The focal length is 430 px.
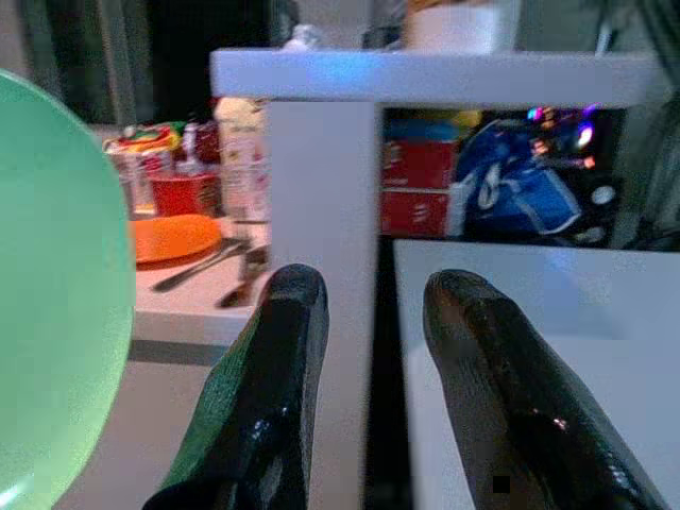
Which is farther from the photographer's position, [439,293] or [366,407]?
[366,407]

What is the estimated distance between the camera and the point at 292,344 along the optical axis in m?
0.067

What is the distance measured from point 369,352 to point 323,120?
0.736ft

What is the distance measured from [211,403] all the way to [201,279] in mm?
487

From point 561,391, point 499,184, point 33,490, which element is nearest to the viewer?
point 561,391

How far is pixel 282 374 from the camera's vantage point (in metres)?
0.062

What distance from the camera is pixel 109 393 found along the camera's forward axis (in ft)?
0.758

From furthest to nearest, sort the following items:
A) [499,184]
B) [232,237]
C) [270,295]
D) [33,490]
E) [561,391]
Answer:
[499,184] > [232,237] > [33,490] > [270,295] > [561,391]

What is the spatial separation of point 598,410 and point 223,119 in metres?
0.772

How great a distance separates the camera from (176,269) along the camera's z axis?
1.823 feet

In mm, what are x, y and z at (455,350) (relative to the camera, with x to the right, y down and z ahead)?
(22, 19, 82)

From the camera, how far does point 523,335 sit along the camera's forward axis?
2.76 inches

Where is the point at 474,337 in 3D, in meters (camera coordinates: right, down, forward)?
(0.023, 0.015, 0.073)

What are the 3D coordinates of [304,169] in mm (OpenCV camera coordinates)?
(-31, -71, 372)

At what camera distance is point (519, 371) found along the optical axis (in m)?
0.063

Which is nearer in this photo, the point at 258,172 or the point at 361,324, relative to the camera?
the point at 361,324

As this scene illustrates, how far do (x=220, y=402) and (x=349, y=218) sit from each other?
324 mm

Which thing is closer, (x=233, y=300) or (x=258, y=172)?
(x=233, y=300)

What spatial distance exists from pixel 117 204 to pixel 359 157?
192 mm

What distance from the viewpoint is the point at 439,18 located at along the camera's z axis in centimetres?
40.6

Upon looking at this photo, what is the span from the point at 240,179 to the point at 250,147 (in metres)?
0.059

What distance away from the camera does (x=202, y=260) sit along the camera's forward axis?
23.26 inches

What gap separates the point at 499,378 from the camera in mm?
64
